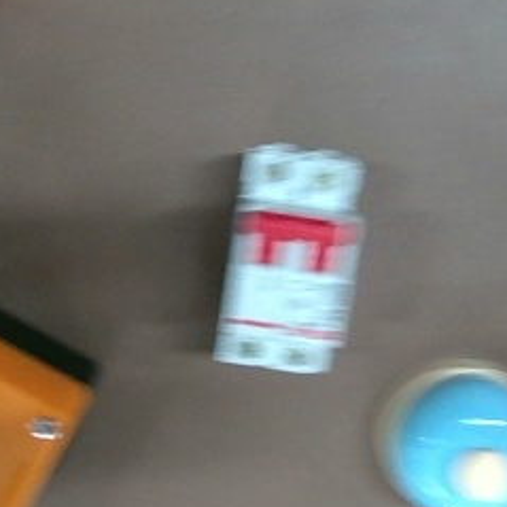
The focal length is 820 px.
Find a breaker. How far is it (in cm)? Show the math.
Location: (289, 259)
Opposite edges: (276, 370), (309, 152)
Size in the image = √((309 − 276)² + (370 − 152)²) = 220 px
Actual size ≈ 7.6 cm
Distance = focal length × actual size ÷ size in the image = 820 × 7.6 ÷ 220 = 28.3 cm
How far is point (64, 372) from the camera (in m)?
0.322
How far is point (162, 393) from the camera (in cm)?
34.2
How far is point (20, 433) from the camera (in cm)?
27.6
